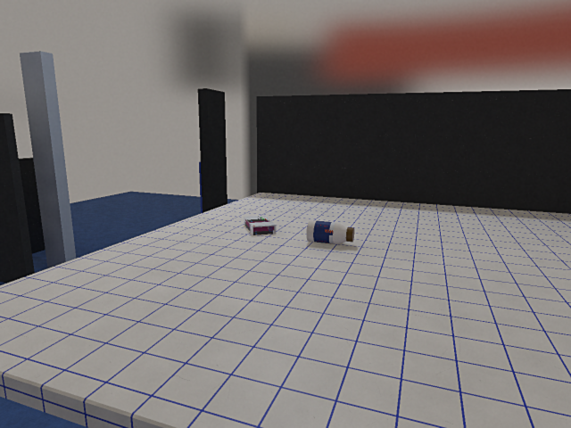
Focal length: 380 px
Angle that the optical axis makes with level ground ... 12 deg
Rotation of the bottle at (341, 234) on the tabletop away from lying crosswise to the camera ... 19 deg
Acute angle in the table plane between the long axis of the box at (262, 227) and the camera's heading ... 18 deg
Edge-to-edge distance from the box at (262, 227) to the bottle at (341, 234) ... 8.8 cm
